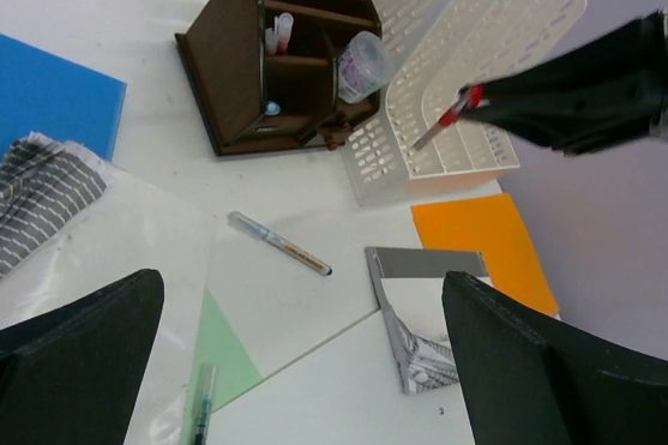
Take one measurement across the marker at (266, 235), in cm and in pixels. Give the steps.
True size ≈ 13.1 cm
Edges: (229, 215), (331, 272)
Size in pixels = √((331 − 229)² + (272 − 215)²) = 117 px
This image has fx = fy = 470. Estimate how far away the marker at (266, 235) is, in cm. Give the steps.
Depth = focal length × true size / size in pixels = 470 × 13.1 / 117 = 52.6 cm
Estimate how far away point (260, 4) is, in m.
0.41
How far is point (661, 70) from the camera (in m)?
0.27
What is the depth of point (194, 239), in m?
0.43
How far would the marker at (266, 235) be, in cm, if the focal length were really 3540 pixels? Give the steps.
Depth = focal length × true size / size in pixels = 3540 × 13.1 / 117 = 396.4 cm
